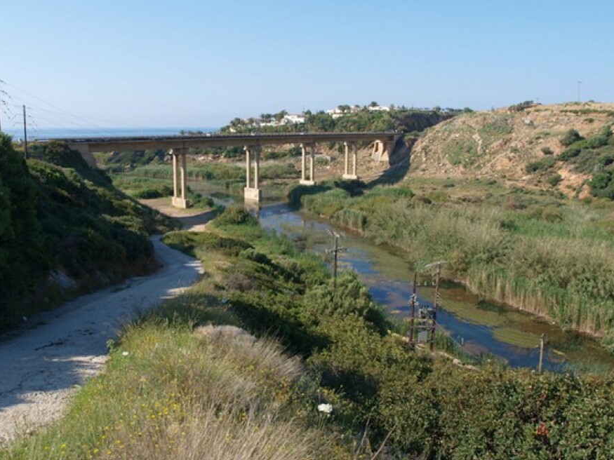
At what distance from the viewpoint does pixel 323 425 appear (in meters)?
7.58

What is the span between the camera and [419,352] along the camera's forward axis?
18445mm

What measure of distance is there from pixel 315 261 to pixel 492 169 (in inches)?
1812

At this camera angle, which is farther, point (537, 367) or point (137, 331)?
point (537, 367)

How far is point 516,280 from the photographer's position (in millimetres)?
26743

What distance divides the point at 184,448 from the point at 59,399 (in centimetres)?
490

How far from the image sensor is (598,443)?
9.16 m

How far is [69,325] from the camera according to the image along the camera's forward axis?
15.1 meters

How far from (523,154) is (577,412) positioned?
216 ft

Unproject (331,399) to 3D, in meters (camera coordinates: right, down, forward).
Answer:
(0.44, 3.04, 9.96)

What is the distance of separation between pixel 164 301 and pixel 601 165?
5352 cm

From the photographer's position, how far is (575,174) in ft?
193

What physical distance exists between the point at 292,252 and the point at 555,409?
25307 mm

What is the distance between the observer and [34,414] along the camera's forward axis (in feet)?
27.6

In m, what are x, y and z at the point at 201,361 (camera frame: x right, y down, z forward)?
(-1.53, 1.90, 8.06)

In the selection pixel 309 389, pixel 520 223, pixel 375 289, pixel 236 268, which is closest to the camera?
pixel 309 389

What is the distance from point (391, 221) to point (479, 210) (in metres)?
6.51

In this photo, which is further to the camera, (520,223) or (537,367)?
(520,223)

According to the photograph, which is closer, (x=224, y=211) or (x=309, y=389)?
(x=309, y=389)

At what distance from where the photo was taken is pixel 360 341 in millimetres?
16347

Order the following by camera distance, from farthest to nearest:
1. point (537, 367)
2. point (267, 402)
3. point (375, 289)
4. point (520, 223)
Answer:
point (520, 223) → point (375, 289) → point (537, 367) → point (267, 402)

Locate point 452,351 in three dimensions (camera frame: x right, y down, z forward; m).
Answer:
(5.32, 4.44, 20.20)

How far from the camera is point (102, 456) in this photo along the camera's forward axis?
5.19 m
